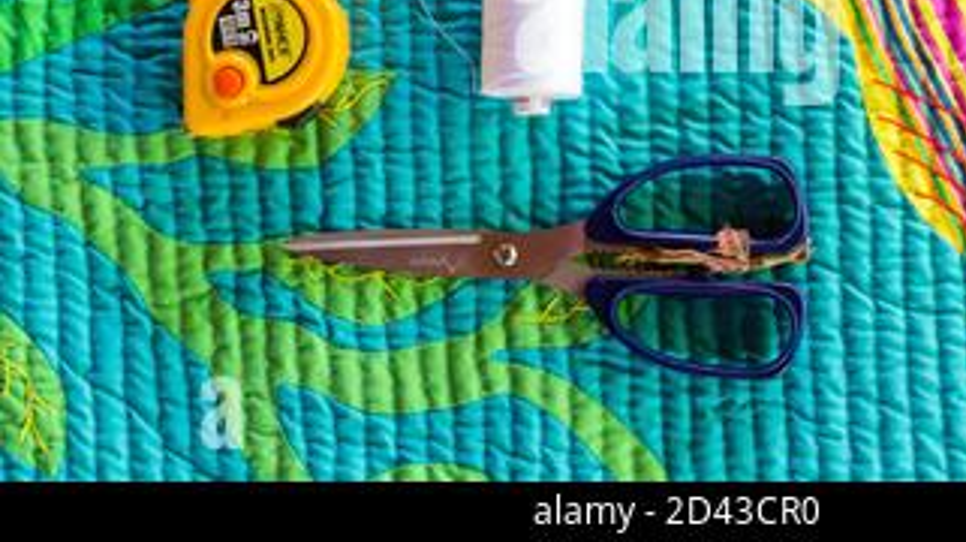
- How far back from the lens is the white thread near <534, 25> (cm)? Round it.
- 96 cm.
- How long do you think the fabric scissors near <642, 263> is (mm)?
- 208 mm.
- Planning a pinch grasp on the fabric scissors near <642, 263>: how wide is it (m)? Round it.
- 0.07 m.
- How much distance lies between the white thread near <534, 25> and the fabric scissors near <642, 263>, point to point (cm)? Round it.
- 10 cm.
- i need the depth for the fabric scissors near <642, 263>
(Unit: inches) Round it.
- 38 in.
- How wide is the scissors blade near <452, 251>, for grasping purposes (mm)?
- 17 mm.
